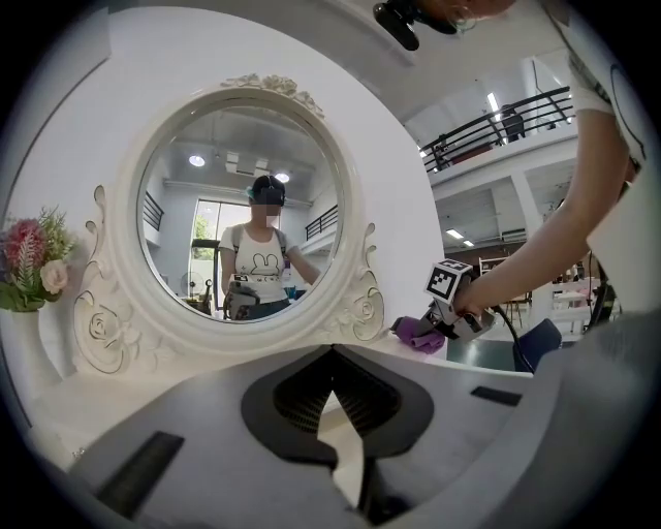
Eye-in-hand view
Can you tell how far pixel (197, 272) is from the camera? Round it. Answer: roughly 22 cm
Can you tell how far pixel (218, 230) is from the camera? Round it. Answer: roughly 26 cm
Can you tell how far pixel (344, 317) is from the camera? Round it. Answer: roughly 34 cm
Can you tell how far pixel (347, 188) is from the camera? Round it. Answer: roughly 39 cm
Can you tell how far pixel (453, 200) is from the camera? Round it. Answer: roughly 246 cm
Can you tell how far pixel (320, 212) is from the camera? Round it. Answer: roughly 39 cm
